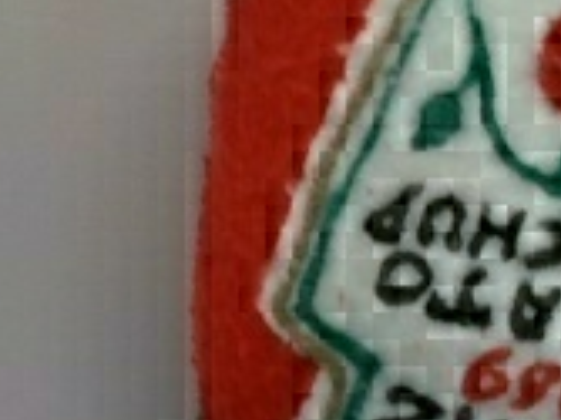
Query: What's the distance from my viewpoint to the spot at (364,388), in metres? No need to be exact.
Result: 0.12m or so.
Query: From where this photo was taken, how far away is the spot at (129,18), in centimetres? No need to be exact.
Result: Somewhere near 18cm.
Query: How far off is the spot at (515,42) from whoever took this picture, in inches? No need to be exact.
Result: The spot at (515,42) sits about 4in away.
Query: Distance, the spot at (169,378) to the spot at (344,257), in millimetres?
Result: Roughly 74mm.
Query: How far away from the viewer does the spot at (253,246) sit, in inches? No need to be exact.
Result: The camera is 5in from the spot at (253,246).
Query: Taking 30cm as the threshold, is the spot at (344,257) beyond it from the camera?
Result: No
